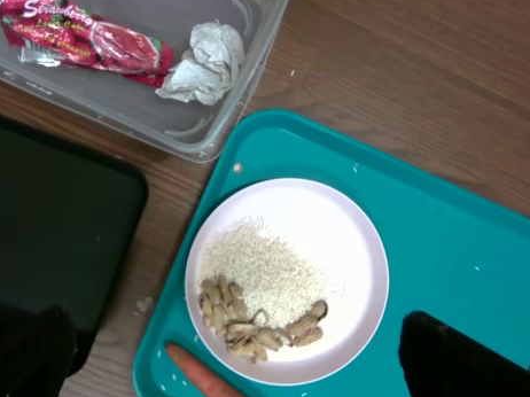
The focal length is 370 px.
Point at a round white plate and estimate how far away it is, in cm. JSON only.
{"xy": [310, 215], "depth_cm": 35.2}
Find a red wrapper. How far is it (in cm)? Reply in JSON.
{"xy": [65, 37], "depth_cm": 30.9}
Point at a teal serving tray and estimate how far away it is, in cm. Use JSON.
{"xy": [483, 265], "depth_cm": 37.4}
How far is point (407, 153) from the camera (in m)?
0.372
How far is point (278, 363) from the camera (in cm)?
34.6
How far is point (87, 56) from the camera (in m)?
0.316
